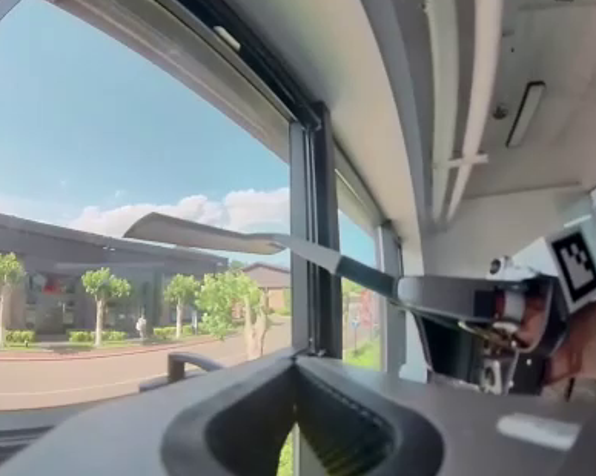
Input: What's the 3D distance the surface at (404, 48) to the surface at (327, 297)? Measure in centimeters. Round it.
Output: Around 100 cm.
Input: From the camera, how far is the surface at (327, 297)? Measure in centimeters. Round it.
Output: It's 64 cm away.
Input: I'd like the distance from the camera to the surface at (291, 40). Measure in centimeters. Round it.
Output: About 55 cm from the camera.
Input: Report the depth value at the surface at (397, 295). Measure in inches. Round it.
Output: About 7 in from the camera.
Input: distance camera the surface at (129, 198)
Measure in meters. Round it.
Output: 0.35 m, roughly.
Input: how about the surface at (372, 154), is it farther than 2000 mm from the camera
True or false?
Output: False.
